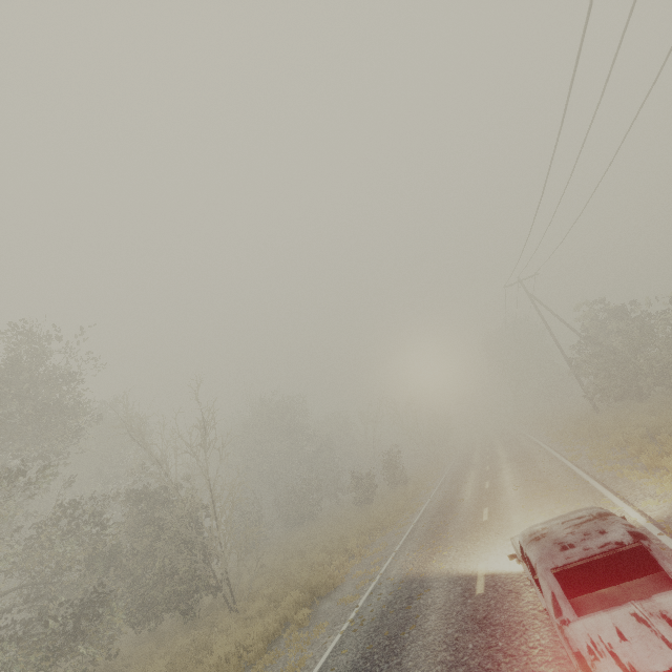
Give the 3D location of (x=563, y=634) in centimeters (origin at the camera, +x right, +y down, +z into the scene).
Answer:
(249, 327, 368)

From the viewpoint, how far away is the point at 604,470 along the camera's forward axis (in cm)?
1222

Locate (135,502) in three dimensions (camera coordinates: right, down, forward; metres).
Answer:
(-9.62, 8.00, 16.16)

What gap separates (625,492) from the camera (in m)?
9.59

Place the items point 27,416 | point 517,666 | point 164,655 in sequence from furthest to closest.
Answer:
point 27,416 → point 164,655 → point 517,666

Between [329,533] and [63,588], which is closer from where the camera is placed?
[63,588]

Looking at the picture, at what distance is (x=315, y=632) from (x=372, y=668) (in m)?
3.57

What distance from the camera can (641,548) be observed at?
15.2 feet

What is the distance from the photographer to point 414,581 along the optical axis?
30.0 ft

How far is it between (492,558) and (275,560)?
15749mm

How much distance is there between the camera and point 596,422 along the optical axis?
20281mm

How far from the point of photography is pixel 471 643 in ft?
18.5

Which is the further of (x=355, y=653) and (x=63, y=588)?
(x=63, y=588)

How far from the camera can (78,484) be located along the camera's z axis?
2855cm

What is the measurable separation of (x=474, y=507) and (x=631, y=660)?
11.6 meters

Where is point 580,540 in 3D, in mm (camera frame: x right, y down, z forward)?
(3176, 2657, 4371)

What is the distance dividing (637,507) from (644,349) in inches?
778

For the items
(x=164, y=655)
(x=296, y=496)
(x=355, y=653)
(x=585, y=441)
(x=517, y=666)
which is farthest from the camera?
(x=296, y=496)

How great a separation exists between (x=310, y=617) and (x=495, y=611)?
6.18m

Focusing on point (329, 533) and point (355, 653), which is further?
point (329, 533)
